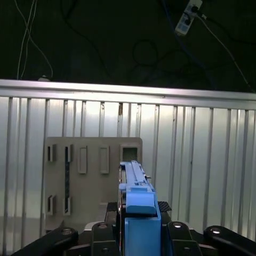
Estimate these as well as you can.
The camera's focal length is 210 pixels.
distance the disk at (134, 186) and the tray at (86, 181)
333 mm
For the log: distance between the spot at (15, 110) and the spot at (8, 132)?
50 mm
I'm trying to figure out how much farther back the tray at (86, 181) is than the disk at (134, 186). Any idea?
310 mm
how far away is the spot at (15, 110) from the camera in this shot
449 mm
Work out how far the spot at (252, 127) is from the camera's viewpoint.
470 mm
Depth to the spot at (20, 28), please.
1269 mm
